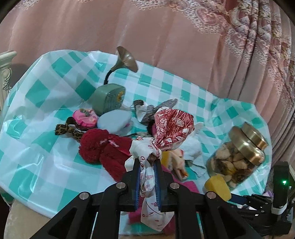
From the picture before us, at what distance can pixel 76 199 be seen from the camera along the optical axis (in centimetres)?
5.4

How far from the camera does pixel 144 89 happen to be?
54.8 centimetres

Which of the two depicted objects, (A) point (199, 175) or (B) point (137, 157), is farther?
(A) point (199, 175)

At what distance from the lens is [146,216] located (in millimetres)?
100

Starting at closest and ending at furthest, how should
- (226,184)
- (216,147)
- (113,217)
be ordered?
(113,217)
(226,184)
(216,147)

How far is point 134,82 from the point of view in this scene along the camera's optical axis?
537 millimetres

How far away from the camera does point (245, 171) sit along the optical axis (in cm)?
19.8

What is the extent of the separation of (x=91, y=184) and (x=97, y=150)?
0.205 ft

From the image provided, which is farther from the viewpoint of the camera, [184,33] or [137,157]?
[184,33]

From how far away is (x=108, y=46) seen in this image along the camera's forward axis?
0.495 m

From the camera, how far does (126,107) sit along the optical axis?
1.510 ft

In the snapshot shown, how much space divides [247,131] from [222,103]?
1.412 feet

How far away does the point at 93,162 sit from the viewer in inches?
7.70

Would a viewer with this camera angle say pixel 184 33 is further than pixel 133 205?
Yes

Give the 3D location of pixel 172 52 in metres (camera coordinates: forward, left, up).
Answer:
(0.536, -0.124, 0.343)

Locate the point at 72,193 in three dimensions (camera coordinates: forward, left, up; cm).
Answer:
(13.7, 11.9, -11.5)

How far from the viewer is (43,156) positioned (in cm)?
15.6

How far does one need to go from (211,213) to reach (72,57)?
49.2 cm

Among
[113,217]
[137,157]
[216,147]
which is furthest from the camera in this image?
[216,147]

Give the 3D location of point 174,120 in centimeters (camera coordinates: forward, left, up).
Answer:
(14.9, -3.4, -0.1)

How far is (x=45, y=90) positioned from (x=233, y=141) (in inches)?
19.11

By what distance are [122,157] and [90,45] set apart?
554mm

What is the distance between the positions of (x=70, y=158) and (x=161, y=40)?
593 millimetres
